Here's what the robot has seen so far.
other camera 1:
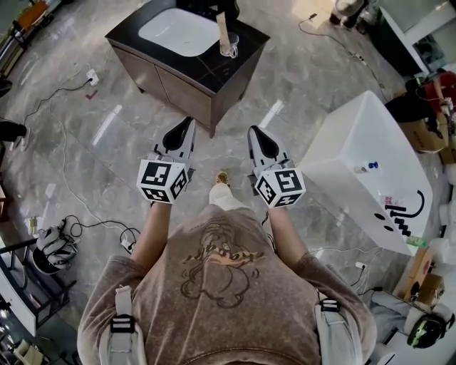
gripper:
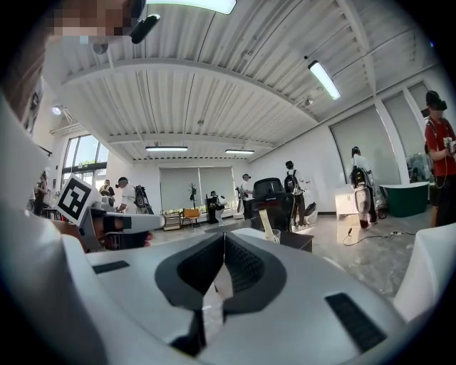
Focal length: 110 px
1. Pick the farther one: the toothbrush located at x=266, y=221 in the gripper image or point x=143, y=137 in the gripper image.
point x=143, y=137 in the gripper image
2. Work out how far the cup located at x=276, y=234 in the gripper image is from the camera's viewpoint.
1.6 ft
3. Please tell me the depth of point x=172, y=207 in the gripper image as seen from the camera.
13.4 ft
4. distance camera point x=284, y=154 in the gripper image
12.5 ft
